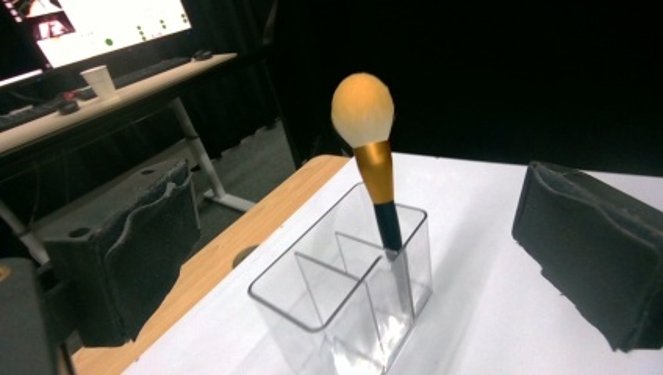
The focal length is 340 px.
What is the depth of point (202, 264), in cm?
42.0
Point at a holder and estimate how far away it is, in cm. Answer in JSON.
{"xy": [326, 282], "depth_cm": 22.3}
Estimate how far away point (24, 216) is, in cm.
122.9
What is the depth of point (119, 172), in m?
1.511
